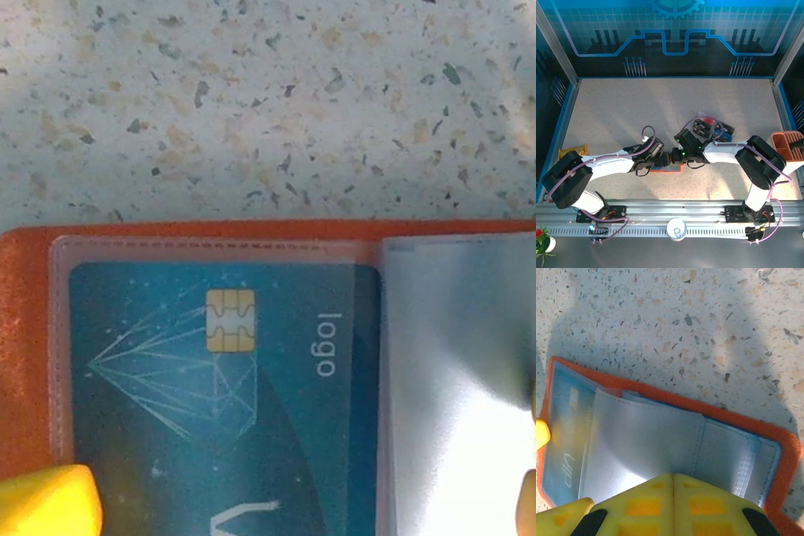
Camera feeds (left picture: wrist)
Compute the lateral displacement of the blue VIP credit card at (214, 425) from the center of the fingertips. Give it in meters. Roughly 0.017 m to the left for the blue VIP credit card at (214, 425).
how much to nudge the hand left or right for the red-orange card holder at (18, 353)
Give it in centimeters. It comes to 5.0 cm to the left.
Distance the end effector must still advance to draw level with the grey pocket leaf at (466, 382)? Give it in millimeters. 25 mm or so.
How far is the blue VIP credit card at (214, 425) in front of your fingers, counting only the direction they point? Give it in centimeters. About 1.1 cm, forward only.
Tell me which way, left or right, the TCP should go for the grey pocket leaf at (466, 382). Looks like right.
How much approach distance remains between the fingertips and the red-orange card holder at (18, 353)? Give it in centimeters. I'd say 1.1 cm.
